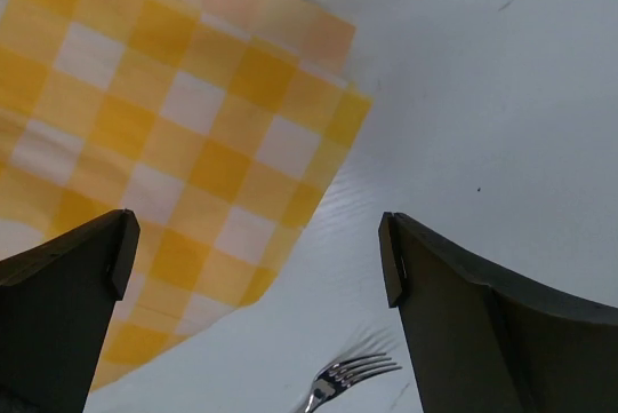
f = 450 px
(1) If you kept only the pixel columns with index above width / 2, would the part of the fabric located at (x=93, y=68) still be visible?
Solution: no
(2) Does the part of the fabric located at (x=93, y=68) lie within pixel columns width / 2 to width?
Solution: no
